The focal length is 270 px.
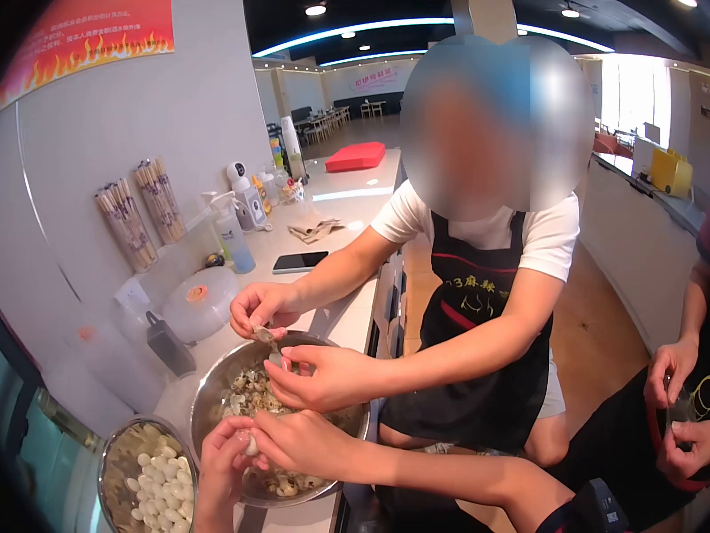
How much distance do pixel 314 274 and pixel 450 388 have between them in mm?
475

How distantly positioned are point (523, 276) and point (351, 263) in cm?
34.6

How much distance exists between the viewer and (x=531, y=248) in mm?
391

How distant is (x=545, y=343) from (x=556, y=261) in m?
0.373

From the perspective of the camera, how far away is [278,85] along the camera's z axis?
6.792 metres

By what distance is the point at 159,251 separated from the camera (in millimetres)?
627

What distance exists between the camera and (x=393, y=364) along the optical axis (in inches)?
11.14

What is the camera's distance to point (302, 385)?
10.24 inches

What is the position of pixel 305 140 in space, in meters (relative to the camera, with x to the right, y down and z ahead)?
(-1.390, -3.389, 6.725)

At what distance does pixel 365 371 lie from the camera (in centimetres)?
27.2

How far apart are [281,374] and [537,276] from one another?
0.396 meters

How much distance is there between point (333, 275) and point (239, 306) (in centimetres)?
22.0

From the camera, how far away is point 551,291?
0.339m

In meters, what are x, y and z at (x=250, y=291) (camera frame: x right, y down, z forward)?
(-0.147, 0.035, 0.360)

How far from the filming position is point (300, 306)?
16.14 inches

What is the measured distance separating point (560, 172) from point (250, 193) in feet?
6.398

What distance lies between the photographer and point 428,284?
2.039m

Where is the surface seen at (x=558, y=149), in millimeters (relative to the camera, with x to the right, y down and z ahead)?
(1429, -841, 1404)
